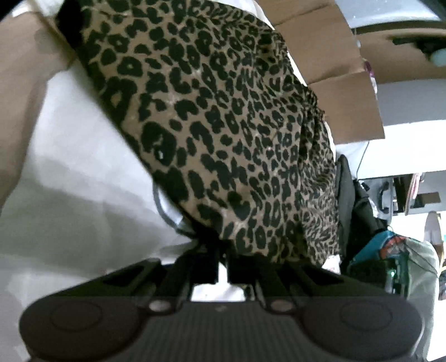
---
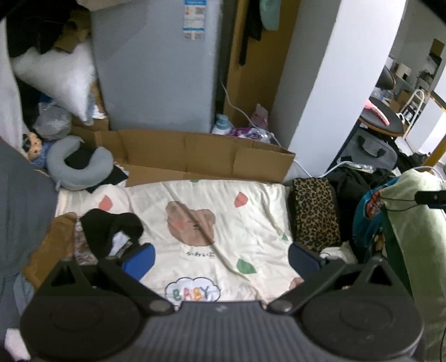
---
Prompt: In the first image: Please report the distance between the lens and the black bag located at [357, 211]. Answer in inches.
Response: Approx. 23.9 in

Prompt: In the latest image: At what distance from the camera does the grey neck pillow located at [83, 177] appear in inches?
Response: Approx. 26.9 in

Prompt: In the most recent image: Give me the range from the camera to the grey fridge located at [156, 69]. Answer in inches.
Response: Approx. 23.3 in

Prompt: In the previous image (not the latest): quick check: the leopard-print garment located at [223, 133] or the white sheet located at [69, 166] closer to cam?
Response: The white sheet

